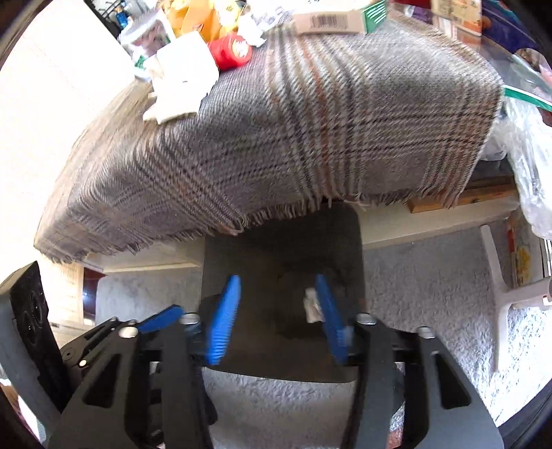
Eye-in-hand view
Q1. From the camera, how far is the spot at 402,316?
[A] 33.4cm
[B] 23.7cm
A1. [A] 33.4cm

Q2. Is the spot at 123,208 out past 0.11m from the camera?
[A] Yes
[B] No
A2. [A] Yes

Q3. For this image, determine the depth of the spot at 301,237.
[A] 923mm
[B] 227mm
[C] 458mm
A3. [B] 227mm

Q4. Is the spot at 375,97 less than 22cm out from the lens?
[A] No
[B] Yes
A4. [B] Yes

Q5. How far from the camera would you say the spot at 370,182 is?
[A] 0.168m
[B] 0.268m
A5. [A] 0.168m

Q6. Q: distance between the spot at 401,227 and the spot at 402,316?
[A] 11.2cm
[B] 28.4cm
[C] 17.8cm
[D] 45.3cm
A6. [C] 17.8cm

